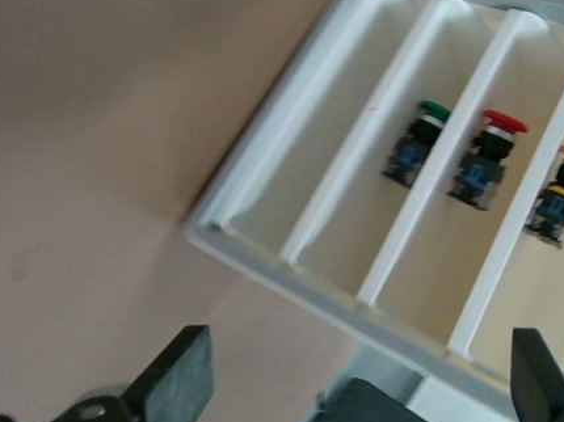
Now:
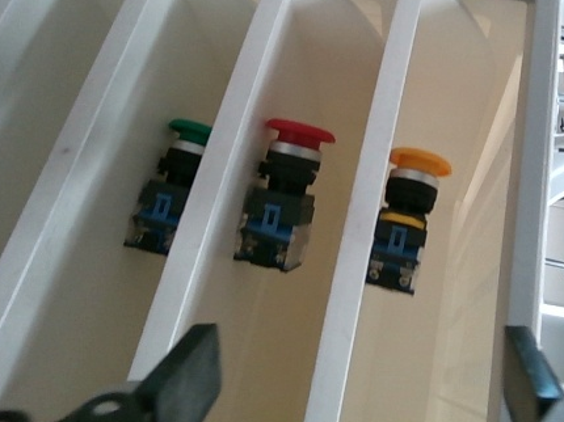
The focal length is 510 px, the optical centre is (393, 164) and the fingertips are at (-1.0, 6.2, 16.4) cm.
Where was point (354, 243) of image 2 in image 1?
[523, 200]
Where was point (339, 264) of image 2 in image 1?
[509, 210]
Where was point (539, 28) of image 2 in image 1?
out of view
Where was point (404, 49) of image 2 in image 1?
out of view
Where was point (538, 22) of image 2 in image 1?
out of view
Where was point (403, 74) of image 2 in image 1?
out of view
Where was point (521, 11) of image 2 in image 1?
out of view
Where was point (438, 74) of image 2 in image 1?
out of view
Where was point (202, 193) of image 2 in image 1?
[438, 152]
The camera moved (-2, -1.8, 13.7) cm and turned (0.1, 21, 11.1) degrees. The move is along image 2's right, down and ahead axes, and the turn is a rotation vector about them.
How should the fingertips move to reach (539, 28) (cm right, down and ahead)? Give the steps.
Match in image 1: out of view, so can't triangulate
Estimated depth ≈ 23.5 cm
Right of the camera = (x - centre x) · depth / focal length = (539 - 393) · 23.5 / 510 = 6.7 cm
Down from the camera = (y - centre y) · depth / focal length = (28 - 164) · 23.5 / 510 = -6.3 cm
From the fingertips = (right, down, depth) - fingertips = (6.7, -6.3, 23.5) - (-1.0, 6.2, 16.4) = (7.7, -12.5, 7.1) cm
If I closed now, would that point be between the fingertips? no
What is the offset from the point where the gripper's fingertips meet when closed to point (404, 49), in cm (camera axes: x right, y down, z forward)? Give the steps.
Match in image 1: out of view, so can't triangulate
Estimated depth ≈ 23.6 cm
Right of the camera = (x - centre x) · depth / focal length = (404 - 393) · 23.6 / 510 = 0.5 cm
Down from the camera = (y - centre y) · depth / focal length = (49 - 164) · 23.6 / 510 = -5.3 cm
From the fingertips = (right, down, depth) - fingertips = (0.5, -5.3, 23.6) - (-1.0, 6.2, 16.4) = (1.5, -11.5, 7.2) cm
If I closed now, would that point be between the fingertips? no
